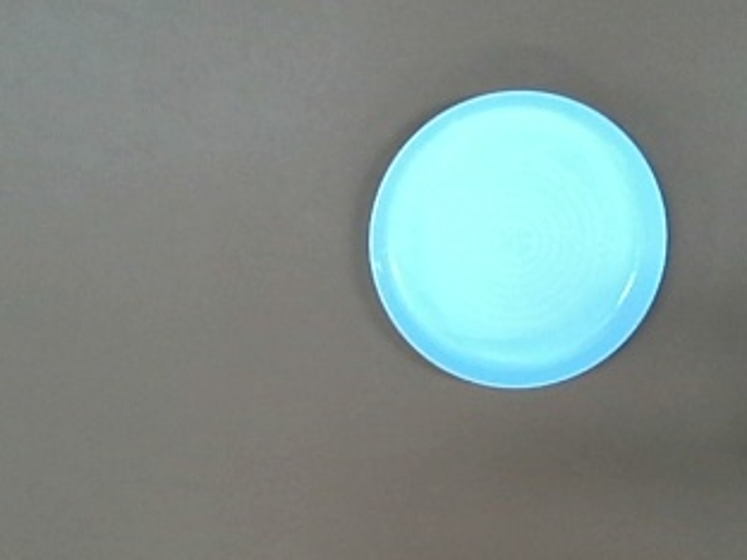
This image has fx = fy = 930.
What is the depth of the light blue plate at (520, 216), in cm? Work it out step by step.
True size ≈ 18.6 cm
Edges: (369, 239), (666, 239)
Apparent size = 666 − 369 = 297 px
Depth = focal length × true size / apparent size = 930 × 18.6 / 297 = 58.2 cm
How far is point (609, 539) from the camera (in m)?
0.64
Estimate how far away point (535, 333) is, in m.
0.60
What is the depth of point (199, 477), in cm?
63.4
